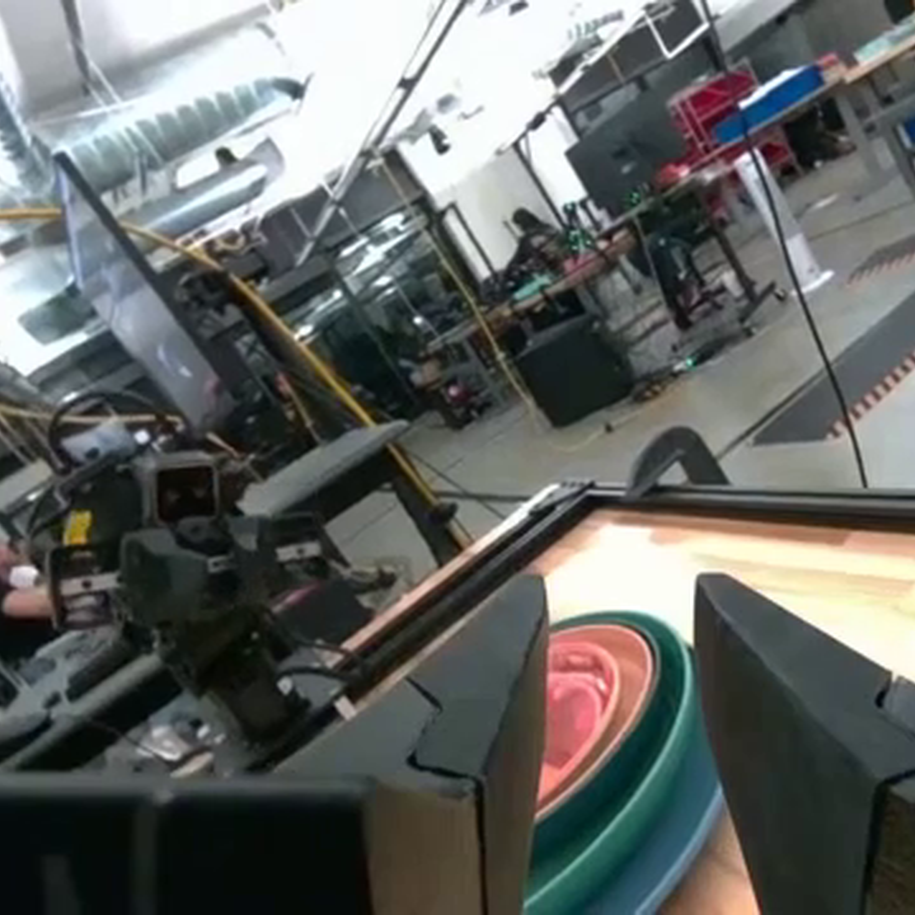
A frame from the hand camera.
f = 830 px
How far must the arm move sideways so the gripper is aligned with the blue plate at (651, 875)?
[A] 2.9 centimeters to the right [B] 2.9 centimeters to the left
A
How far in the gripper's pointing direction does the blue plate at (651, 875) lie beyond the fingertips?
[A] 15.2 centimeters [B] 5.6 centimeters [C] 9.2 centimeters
A
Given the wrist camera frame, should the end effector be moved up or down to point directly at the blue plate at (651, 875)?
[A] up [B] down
B
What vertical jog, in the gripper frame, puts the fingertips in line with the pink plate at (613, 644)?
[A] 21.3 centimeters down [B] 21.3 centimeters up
A
